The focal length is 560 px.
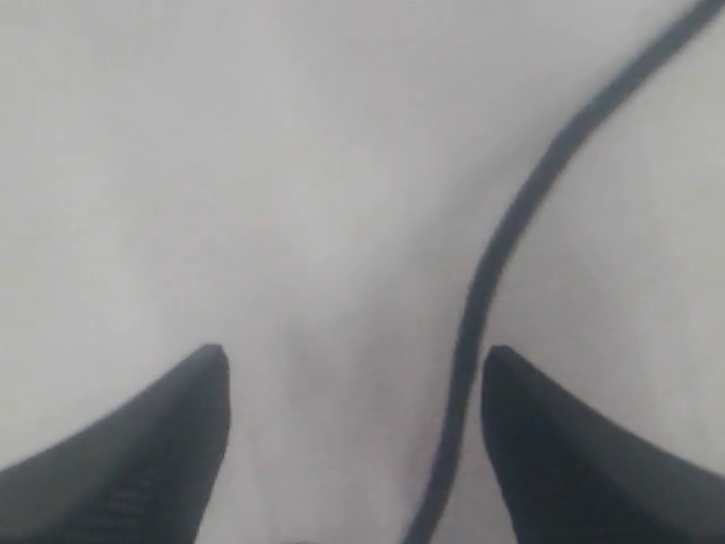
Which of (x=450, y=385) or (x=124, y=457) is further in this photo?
(x=450, y=385)

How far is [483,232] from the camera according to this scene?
0.17 meters

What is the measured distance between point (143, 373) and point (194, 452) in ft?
0.34

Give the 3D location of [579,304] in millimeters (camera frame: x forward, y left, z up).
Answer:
(169, -66, -17)

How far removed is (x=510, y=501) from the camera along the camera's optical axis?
0.10m

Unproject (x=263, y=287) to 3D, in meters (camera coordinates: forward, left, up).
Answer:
(0.185, 0.032, -0.013)

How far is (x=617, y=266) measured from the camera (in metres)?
0.17

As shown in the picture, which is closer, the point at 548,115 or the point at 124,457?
the point at 124,457

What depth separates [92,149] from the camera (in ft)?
0.64

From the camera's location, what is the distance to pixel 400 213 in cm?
17.8

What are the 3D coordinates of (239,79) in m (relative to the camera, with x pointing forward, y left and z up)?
(0.186, 0.040, 0.055)

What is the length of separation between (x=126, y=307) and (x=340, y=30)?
0.12m

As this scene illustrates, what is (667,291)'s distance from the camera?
0.17 metres

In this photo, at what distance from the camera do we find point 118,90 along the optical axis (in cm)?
19.3

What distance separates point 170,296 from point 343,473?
0.08 metres

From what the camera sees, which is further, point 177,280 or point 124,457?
point 177,280

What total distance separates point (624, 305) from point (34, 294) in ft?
0.64

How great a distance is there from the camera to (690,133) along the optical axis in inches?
6.44

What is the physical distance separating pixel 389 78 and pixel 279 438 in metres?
0.12

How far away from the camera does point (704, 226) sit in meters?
0.16

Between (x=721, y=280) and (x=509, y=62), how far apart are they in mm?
89
